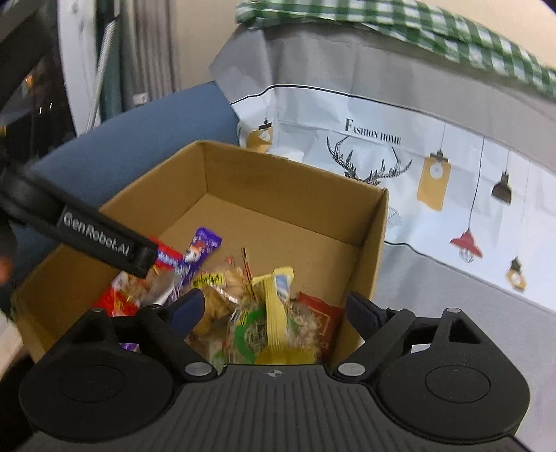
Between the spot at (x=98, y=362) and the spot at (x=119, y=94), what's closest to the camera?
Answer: spot at (x=98, y=362)
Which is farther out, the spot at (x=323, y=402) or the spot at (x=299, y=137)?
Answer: spot at (x=299, y=137)
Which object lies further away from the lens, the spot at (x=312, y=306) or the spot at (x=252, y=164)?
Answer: spot at (x=252, y=164)
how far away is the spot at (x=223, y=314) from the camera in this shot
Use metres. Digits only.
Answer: 0.247
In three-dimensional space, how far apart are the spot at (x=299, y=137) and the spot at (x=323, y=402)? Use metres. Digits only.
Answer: 0.555
